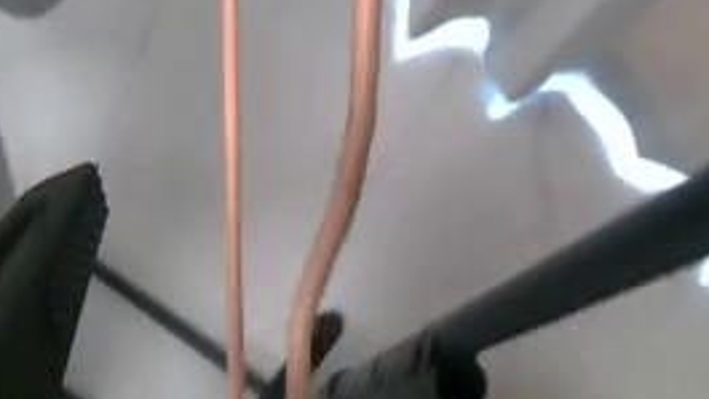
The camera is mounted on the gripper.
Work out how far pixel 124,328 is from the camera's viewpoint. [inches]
42.2
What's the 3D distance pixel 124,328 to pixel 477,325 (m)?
0.796
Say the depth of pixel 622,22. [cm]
114.6
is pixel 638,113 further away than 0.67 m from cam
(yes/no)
Yes
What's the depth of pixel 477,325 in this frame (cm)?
35.8
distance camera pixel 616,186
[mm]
1371
